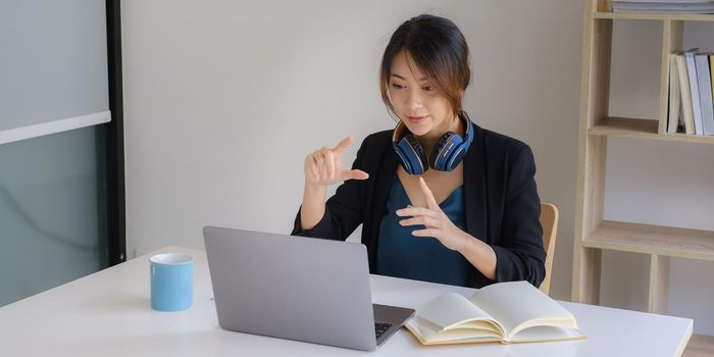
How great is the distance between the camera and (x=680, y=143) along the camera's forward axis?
3.08 meters

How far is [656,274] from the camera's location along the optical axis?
2.85m

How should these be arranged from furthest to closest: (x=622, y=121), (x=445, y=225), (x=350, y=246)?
(x=622, y=121) → (x=445, y=225) → (x=350, y=246)

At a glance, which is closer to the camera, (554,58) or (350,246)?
(350,246)

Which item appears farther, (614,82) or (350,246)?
(614,82)

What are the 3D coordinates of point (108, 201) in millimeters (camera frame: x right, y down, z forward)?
(-1020, 94, 4078)

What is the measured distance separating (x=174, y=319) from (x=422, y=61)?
2.65 feet

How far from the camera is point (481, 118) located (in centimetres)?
336

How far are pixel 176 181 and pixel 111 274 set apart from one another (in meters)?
1.79

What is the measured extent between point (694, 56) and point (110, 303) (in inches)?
67.2

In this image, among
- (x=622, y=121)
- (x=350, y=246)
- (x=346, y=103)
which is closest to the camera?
(x=350, y=246)

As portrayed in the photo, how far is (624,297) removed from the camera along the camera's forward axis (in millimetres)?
3240

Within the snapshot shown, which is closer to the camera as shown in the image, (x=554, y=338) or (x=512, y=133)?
(x=554, y=338)

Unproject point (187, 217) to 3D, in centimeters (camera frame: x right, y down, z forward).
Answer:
(-68, 16, 399)

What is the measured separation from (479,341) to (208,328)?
506 millimetres

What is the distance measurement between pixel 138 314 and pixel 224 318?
20cm

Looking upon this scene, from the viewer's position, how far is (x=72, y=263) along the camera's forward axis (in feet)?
12.9

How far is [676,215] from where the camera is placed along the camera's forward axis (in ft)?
10.3

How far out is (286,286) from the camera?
1.77m

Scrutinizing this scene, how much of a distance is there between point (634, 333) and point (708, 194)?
136cm

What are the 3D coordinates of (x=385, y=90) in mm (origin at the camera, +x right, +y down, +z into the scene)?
(67, -210, 2363)

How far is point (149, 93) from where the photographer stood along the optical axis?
13.0 feet

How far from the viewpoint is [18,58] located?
11.4 ft
